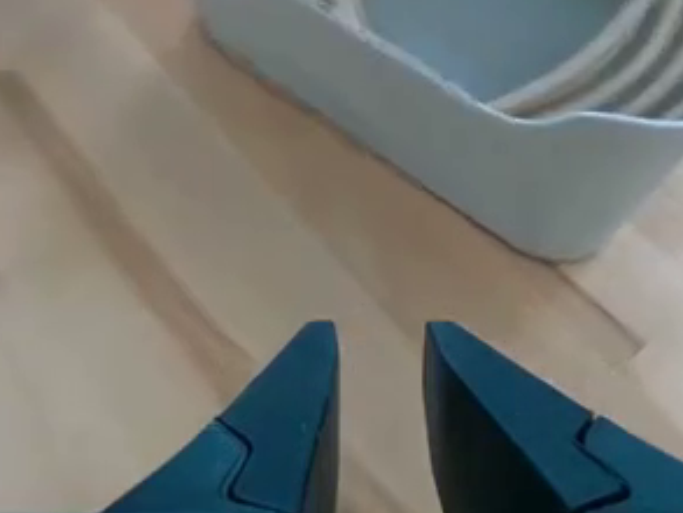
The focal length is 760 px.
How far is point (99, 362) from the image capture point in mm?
225

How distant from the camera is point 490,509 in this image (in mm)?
86

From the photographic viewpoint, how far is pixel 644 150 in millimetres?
185

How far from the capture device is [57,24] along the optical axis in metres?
0.293

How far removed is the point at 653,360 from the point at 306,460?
0.196 metres

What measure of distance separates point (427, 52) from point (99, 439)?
183 millimetres

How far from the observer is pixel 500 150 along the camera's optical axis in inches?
8.39

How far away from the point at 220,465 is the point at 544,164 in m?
0.159

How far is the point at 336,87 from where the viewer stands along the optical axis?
0.814 feet

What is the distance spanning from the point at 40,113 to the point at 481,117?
0.161 m

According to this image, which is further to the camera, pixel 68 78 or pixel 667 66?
pixel 68 78

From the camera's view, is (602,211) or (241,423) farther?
(602,211)

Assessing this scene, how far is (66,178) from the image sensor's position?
257 mm

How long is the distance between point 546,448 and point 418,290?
0.562 ft

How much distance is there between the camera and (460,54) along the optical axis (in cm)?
29.3

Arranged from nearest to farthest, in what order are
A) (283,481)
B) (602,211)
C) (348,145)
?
(283,481) → (602,211) → (348,145)

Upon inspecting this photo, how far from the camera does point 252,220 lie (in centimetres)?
25.3

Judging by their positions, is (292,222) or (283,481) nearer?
(283,481)

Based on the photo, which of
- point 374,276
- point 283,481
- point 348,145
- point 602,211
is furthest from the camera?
point 348,145

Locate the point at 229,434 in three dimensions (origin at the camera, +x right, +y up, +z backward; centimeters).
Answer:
(-1.1, -1.7, -7.3)

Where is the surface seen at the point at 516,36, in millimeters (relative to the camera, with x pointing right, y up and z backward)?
(69, 87, -299)

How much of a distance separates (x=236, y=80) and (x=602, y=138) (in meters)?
0.148

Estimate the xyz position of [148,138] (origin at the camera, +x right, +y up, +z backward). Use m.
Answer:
(-0.069, 0.042, -0.268)
